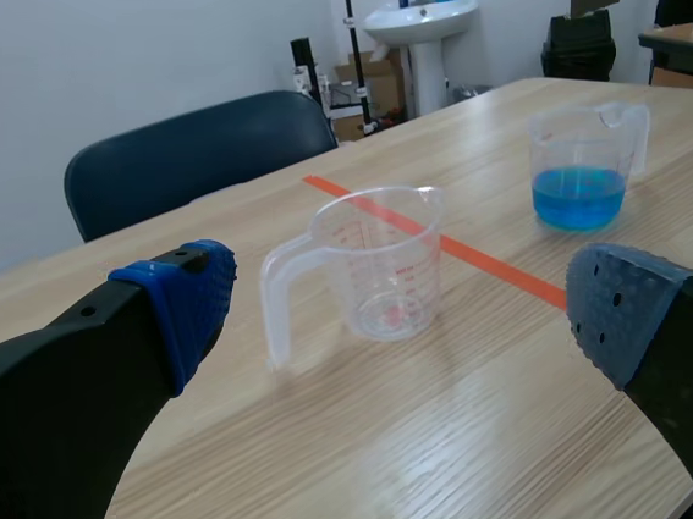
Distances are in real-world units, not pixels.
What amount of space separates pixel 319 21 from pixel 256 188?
194.1 cm

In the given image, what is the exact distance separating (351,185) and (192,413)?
0.37m

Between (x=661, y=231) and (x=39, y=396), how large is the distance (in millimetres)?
461

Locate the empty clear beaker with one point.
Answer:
(383, 263)

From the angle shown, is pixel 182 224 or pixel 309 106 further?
pixel 309 106

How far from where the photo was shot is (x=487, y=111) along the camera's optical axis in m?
0.78

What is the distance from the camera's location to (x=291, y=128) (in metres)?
0.83

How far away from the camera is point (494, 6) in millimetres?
2397

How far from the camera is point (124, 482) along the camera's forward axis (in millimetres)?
275

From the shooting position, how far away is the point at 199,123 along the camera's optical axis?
78.3 cm

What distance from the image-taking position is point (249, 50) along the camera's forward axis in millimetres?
2128

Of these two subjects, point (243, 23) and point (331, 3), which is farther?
point (331, 3)

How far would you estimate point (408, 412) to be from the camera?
28.5 cm

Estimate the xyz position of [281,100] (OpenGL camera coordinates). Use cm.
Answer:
(-11.0, 27.2, -82.7)

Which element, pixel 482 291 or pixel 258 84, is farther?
pixel 258 84

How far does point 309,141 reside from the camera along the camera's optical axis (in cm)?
84.3

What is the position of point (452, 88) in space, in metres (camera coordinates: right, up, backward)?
(0.583, 0.940, -2.640)

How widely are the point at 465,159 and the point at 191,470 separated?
486 millimetres
